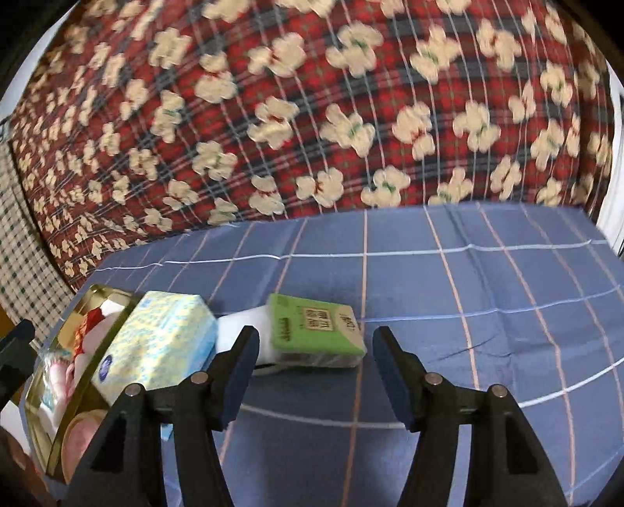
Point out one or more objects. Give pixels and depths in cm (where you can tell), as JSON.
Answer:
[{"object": "blue cloth", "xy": [487, 288], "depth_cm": 19.1}, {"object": "gold tin", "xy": [37, 386]}, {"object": "green-topped packet", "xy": [316, 324], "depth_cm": 16.2}]

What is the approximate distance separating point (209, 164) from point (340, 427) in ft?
1.22

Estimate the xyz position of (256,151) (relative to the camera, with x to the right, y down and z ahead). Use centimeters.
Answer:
(-8.2, -16.6, 30.5)

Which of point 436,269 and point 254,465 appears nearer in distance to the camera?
point 254,465

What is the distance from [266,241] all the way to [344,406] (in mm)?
246

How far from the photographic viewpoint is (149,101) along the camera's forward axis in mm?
231

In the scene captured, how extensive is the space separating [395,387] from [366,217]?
28.1 centimetres

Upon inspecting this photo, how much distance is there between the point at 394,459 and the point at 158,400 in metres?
0.14

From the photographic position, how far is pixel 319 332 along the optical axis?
0.16 meters

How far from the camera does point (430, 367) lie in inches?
6.07

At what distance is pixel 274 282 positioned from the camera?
26.8 cm

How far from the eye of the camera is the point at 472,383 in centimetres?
13.2

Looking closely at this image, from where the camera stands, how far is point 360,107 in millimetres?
253

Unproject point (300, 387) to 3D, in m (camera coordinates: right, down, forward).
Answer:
(-0.011, 0.090, 0.167)

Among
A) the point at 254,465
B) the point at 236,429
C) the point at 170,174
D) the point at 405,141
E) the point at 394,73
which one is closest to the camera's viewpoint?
the point at 254,465

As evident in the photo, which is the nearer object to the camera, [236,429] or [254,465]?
[254,465]

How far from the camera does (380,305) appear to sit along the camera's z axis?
21.2cm

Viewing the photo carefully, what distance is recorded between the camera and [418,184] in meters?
0.32
